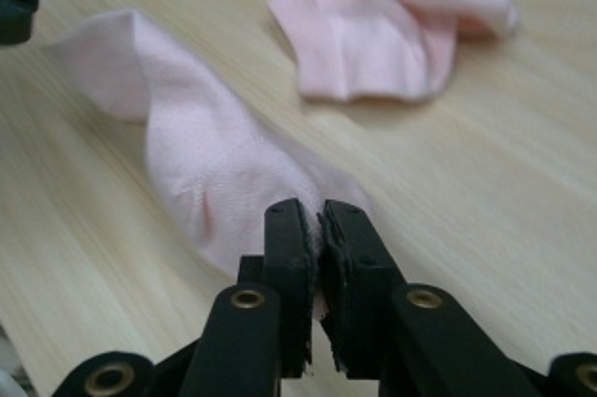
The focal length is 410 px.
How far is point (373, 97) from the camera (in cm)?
17.7
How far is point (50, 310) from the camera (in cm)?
16.6
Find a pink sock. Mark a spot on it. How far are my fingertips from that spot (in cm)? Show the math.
Where the fingertips would meet: pixel (307, 232), depth ≈ 11.2 cm
Pink sock: pixel (196, 152), depth ≈ 11.1 cm
Forward = object depth - fingertip depth = 11.1 - 11.2 = -0.1 cm
Right of the fingertips ≈ -3.0 cm
Down from the fingertips ≈ -2.1 cm
Total distance = √(forward² + right² + down²) = √((-0.1)² + (-3.0)² + (-2.1)²) = 3.7 cm
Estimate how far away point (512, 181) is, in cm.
15.1
